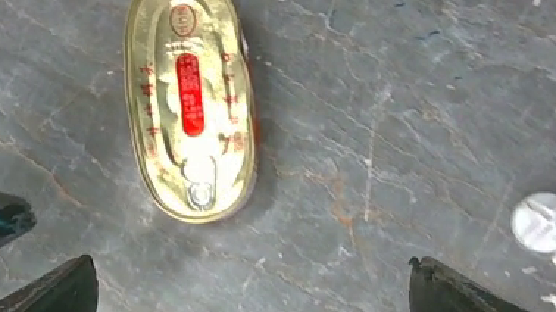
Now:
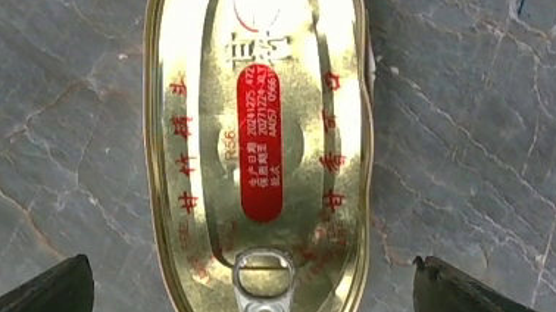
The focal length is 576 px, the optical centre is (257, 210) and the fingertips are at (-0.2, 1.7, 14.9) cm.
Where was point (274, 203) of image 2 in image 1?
[200, 126]
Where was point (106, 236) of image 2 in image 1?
[103, 182]
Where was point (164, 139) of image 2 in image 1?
[136, 97]
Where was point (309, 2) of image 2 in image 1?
[210, 19]
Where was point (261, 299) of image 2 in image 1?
[197, 183]
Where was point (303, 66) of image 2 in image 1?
[210, 51]
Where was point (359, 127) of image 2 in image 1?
[243, 79]
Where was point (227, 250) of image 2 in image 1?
[176, 156]
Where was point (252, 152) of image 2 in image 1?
[186, 99]
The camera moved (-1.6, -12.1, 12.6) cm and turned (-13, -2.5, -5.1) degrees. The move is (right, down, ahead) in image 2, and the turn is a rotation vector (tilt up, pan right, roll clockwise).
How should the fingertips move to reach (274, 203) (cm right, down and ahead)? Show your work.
Same point in image 1: (200, 126)
Lens distortion: small
Without the rotation = (200, 126) rotated by (13, 2.5, 5.1) degrees = (237, -18)
Disparity in y = -18 − 203 = -221 px
Pixels from centre = -18 − 210 = -228 px
Depth = (focal length × move down − pixels from centre × move ahead) ÷ disparity = (576 × (-12.1) − (-228) × 12.6) ÷ (-221) = (-6969.6 − (-2872.8)) ÷ (-221) = -4096.8 ÷ (-221) = 18.5 cm
Right of the camera = (x − centre x) × depth ÷ focal length = (274 − 257) × 18.5 ÷ 576 = 0.5 cm
Down from the camera = (y − centre y) × depth ÷ focal length = (203 − 210) × 18.5 ÷ 576 = -0.2 cm
Offset = (right, down, depth) − fingertips = (0.5, -0.2, 18.5) − (-0.2, 1.7, 14.9) = (0.7, -1.9, 3.6) cm
Between the fingers? no
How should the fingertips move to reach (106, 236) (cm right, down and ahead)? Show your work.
Same point in image 1: (103, 182)
Lens distortion: small
Without the rotation = (103, 182) rotated by (13, 2.5, 5.1) degrees = (133, 35)
Disparity in y = 35 − 236 = -201 px
Pixels from centre = 35 − 210 = -175 px
Depth = (focal length × move down − pixels from centre × move ahead) ÷ disparity = (576 × (-12.1) − (-175) × 12.6) ÷ (-201) = (-6969.6 − (-2205)) ÷ (-201) = -4764.6 ÷ (-201) = 23.7 cm
Right of the camera = (x − centre x) × depth ÷ focal length = (106 − 257) × 23.7 ÷ 576 = -6.2 cm
Down from the camera = (y − centre y) × depth ÷ focal length = (236 − 210) × 23.7 ÷ 576 = 1.1 cm
Offset = (right, down, depth) − fingertips = (-6.2, 1.1, 23.7) − (-0.2, 1.7, 14.9) = (-6.0, -0.6, 8.8) cm
Between the fingers? no
